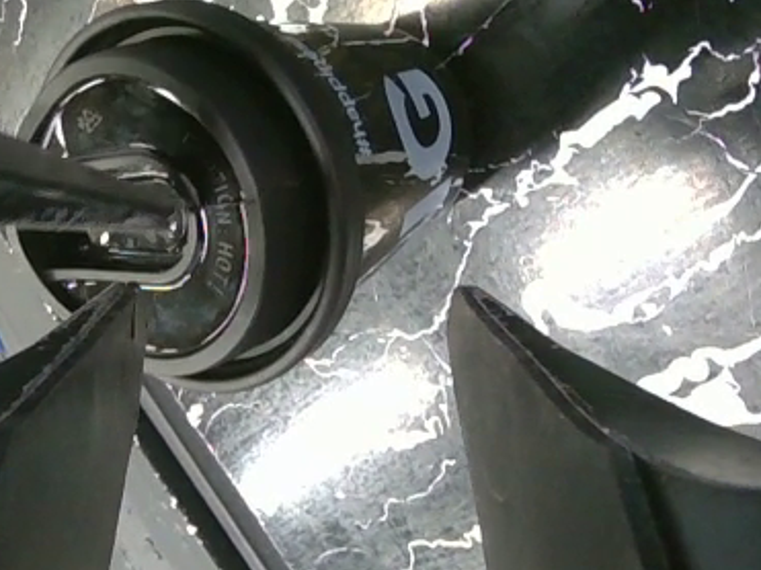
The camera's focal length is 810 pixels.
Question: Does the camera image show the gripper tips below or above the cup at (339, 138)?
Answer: below

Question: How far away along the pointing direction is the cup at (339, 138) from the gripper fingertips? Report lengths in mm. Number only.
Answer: 31

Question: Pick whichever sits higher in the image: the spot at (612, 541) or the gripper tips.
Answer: the gripper tips

